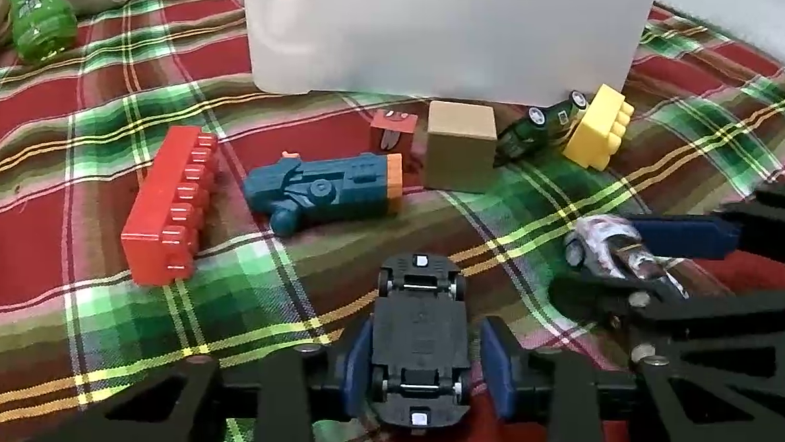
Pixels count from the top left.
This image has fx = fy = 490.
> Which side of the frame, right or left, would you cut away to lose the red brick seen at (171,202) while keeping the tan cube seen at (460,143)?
Left
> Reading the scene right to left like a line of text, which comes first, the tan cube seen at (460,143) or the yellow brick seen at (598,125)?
The yellow brick
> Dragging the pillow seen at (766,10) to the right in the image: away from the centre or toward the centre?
Away from the centre
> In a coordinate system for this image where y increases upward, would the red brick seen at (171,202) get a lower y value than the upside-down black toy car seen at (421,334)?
No
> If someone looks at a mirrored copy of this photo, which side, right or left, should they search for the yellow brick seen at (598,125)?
Left
